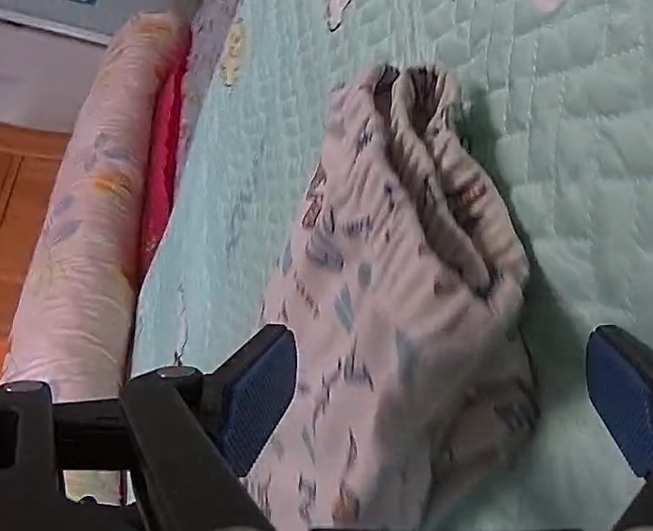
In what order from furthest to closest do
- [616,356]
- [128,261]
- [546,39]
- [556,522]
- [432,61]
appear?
[128,261] > [432,61] > [546,39] > [556,522] > [616,356]

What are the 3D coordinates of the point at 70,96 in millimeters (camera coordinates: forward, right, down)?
(2371, -939, -571)

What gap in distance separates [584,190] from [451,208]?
0.110 ft

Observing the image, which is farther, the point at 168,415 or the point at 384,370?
the point at 384,370

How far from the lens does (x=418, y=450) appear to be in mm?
155

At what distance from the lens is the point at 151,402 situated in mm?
90

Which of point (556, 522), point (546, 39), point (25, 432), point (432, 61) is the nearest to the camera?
point (25, 432)

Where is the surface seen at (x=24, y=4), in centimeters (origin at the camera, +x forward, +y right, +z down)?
(244.5, -122.2, -96.1)

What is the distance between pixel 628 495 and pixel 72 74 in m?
2.638

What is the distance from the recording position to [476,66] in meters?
0.215

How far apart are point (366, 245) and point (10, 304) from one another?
1589mm

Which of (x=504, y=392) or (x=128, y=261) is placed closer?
(x=504, y=392)

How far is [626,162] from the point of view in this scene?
5.53 inches

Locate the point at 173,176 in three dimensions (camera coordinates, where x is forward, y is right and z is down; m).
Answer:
(1.382, -0.310, -0.171)

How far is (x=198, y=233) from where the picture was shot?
30.86 inches

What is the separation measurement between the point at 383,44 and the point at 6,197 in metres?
1.700

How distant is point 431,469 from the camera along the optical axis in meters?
0.161

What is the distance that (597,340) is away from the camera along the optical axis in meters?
0.124

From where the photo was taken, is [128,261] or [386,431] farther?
[128,261]

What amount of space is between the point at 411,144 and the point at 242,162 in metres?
0.446

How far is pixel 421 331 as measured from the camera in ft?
0.478

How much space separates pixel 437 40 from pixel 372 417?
15.5 cm

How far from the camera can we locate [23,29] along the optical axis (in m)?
2.493
